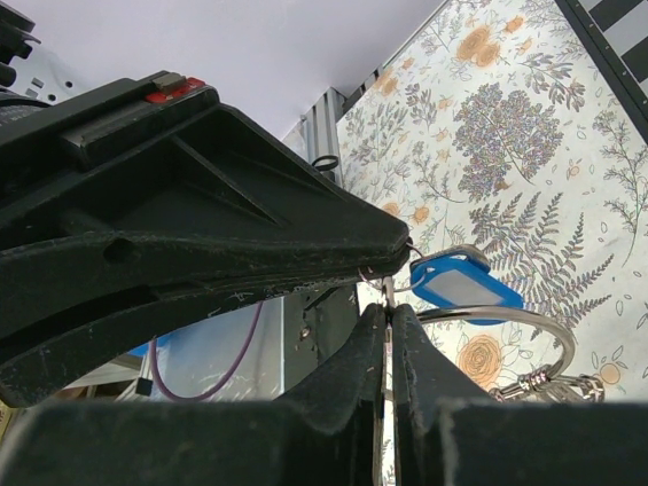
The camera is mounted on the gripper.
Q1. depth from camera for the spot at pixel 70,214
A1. 143 mm.

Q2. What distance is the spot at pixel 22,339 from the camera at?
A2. Estimated at 141 mm.

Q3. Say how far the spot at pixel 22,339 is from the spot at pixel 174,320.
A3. I'd say 38 mm.

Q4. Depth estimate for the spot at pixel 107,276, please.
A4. Estimated at 139 mm.

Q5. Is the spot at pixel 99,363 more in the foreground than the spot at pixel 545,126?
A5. yes

